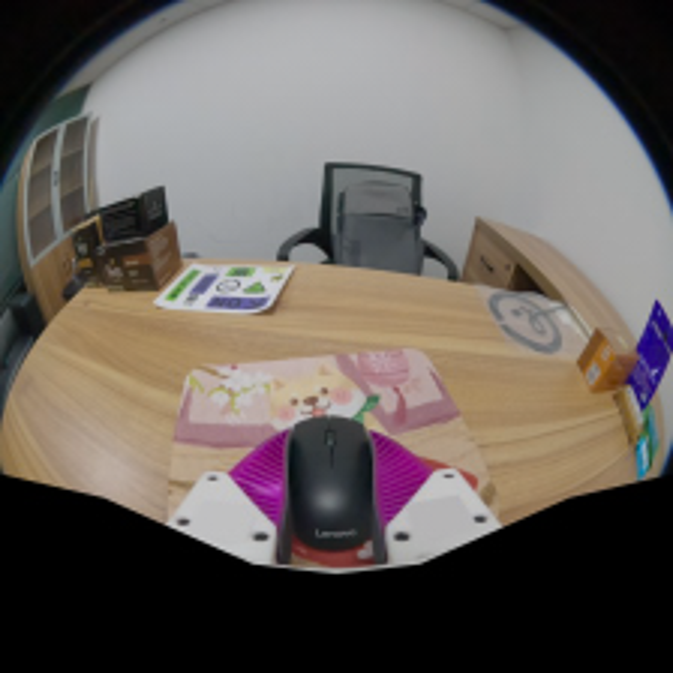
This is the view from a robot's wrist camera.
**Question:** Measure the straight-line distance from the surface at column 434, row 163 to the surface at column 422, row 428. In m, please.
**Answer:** 1.489 m

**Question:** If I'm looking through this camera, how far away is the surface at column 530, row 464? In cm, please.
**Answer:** 17.7 cm

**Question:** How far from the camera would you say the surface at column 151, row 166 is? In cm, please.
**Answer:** 118.1 cm

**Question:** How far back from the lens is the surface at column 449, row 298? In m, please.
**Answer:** 0.390 m

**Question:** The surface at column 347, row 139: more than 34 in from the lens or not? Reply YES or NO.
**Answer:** YES

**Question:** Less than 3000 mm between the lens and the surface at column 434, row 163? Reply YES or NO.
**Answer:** YES

